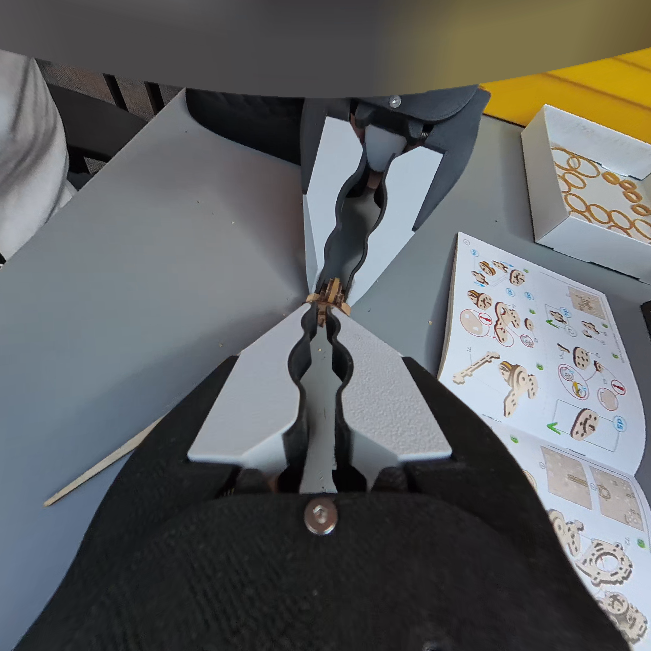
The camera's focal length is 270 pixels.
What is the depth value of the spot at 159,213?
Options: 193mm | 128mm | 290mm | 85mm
193mm
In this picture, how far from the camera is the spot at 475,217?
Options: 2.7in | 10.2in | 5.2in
10.2in
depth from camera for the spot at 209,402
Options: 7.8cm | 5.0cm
7.8cm
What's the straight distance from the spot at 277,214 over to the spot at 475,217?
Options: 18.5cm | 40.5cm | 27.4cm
18.5cm
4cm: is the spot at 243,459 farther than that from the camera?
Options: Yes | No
Yes
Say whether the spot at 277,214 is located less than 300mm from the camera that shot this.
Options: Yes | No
Yes
